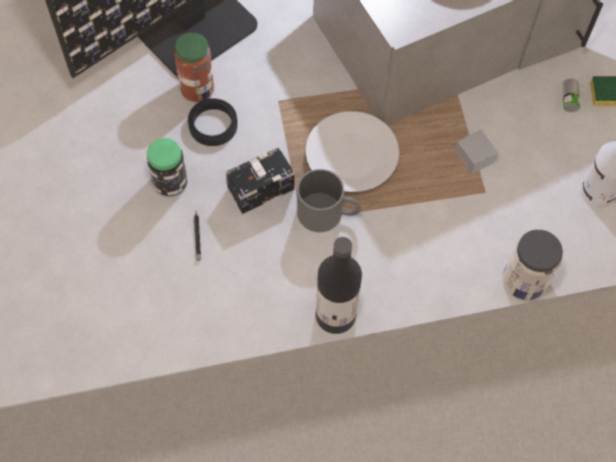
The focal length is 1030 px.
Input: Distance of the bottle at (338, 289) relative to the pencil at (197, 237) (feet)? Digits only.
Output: 1.2
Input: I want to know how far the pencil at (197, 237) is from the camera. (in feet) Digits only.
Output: 6.4
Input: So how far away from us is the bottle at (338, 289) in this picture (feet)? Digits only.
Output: 5.6
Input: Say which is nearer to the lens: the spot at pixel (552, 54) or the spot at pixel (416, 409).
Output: spot at pixel (552, 54)
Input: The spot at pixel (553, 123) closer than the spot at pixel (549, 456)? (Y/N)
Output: Y
